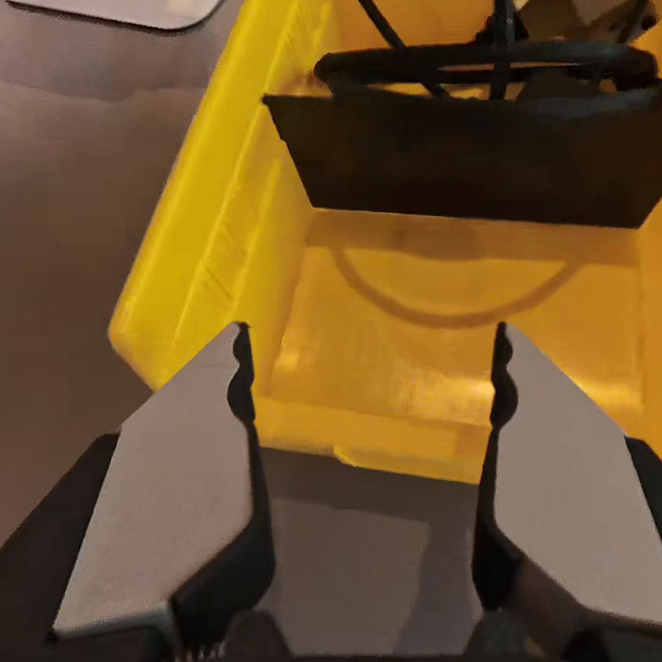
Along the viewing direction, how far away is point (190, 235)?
18.9 cm

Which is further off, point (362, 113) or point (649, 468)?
point (362, 113)

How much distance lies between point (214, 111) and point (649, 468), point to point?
19.3 cm

